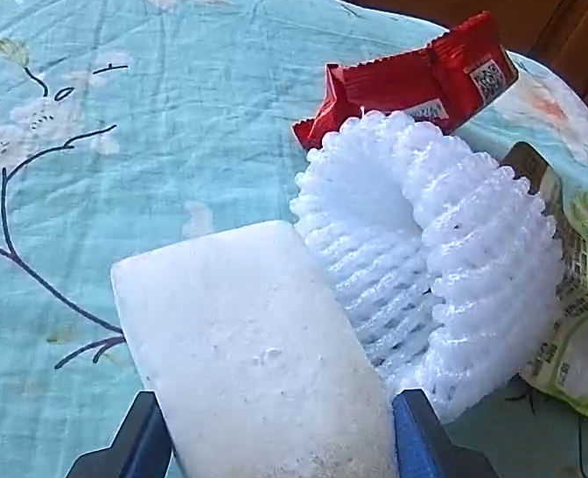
what is distance of the spot at pixel 329,198 to the camera
15.1 cm
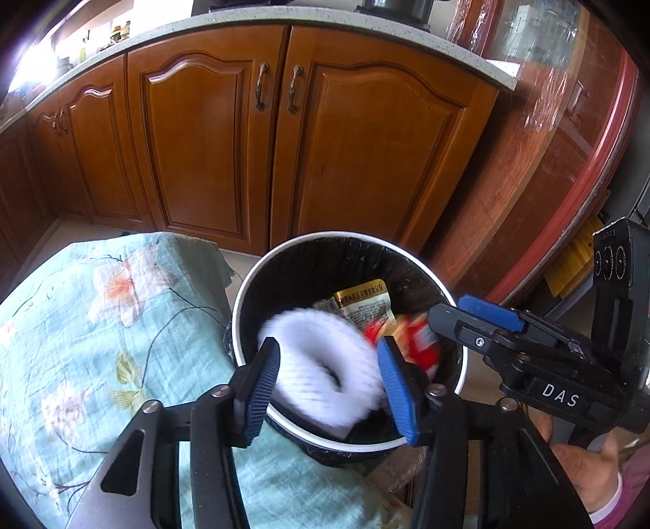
what is distance of the spot at pixel 485,121 to the camera
39.2 cm
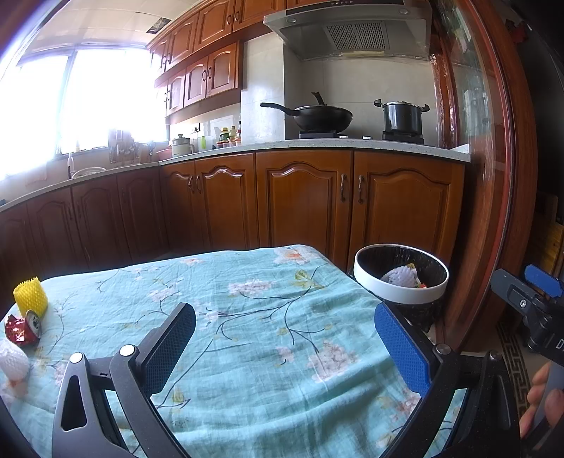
what is distance of the spot at pixel 342,129 to the camera
101.9 cm
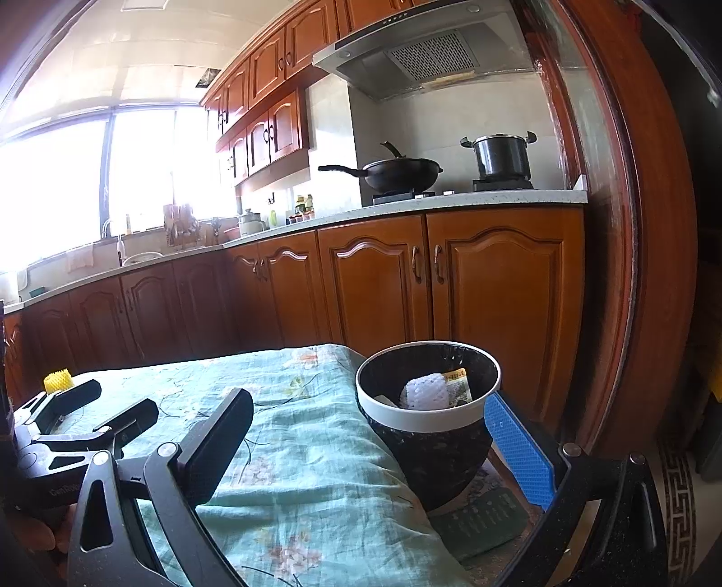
what is distance of the spot at pixel 139,294 to the camera
116.7 cm
